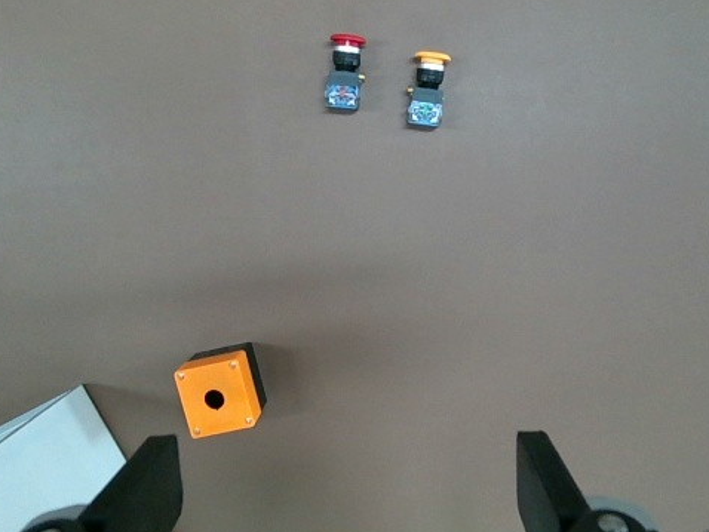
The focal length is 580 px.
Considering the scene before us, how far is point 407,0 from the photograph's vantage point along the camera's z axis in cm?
60.4

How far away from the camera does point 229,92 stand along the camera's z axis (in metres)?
0.636

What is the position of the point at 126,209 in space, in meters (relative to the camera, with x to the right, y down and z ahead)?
(-0.260, -0.065, 0.667)

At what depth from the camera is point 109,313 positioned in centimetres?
68.9

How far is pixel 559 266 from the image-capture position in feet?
2.106

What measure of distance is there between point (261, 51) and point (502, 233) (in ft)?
1.100

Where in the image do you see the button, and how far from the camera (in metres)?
(344, 73), 0.597 metres

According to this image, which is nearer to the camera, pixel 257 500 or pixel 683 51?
pixel 683 51

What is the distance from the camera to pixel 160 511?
5.67 inches

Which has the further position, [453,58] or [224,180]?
[224,180]

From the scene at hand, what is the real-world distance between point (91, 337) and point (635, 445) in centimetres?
65.6

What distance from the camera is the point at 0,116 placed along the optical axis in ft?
2.160

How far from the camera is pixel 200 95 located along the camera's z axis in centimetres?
63.9

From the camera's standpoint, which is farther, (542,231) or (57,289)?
(57,289)

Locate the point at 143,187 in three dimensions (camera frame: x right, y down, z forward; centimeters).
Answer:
(-24.0, -9.0, 66.1)

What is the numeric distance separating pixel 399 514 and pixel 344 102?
19.33 inches

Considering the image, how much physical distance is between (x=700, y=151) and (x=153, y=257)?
63.0cm

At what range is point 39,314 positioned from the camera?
696 millimetres
